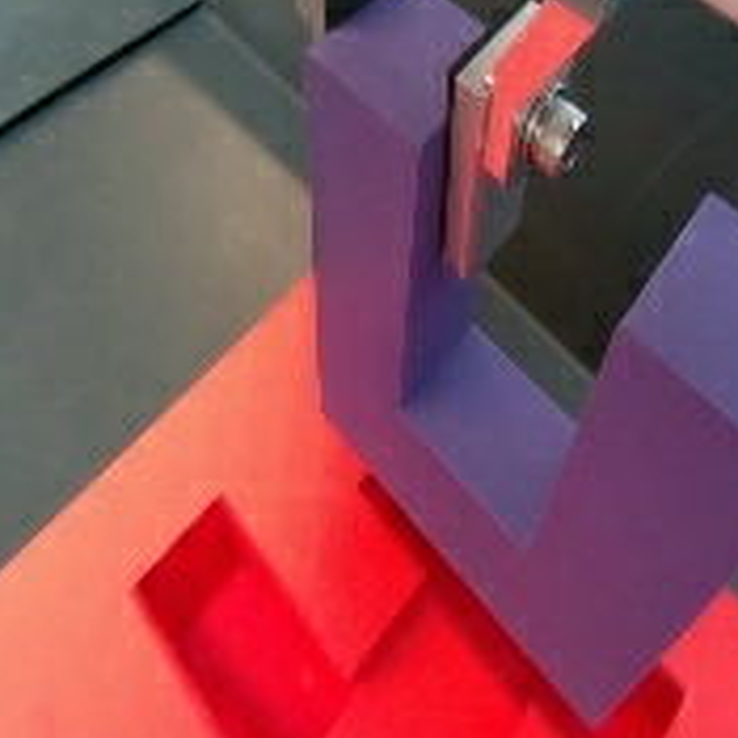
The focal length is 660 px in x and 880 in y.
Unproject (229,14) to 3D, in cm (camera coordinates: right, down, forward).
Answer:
(-8.7, -16.7, 40.3)

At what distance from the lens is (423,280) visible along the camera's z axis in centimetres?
14.2

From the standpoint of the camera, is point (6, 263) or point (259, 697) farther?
point (6, 263)

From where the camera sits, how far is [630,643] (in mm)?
141

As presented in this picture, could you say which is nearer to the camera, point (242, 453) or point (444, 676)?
point (444, 676)

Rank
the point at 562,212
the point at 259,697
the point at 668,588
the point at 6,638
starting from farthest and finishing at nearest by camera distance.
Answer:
the point at 562,212, the point at 259,697, the point at 6,638, the point at 668,588

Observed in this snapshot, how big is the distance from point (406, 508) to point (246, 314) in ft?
0.494

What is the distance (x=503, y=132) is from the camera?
0.359 feet

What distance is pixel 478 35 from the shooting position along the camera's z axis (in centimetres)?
12.6

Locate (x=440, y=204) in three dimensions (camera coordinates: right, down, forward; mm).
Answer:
(14, -25, 131)

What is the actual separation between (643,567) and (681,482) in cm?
2.3

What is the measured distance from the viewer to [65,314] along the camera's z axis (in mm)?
315

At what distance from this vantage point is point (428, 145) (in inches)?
4.62

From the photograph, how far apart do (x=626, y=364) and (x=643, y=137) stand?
17.8cm

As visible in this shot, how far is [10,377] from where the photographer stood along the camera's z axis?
11.82 inches

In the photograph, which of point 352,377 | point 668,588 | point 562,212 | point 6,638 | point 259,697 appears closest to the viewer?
point 668,588

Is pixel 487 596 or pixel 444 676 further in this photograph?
pixel 444 676

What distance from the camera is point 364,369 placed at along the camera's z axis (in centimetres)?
17.0

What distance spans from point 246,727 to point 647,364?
18.4 cm

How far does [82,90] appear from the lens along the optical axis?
15.09 inches

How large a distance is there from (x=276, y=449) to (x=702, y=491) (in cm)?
14.9

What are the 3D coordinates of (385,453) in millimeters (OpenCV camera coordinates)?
(5, 18, 186)
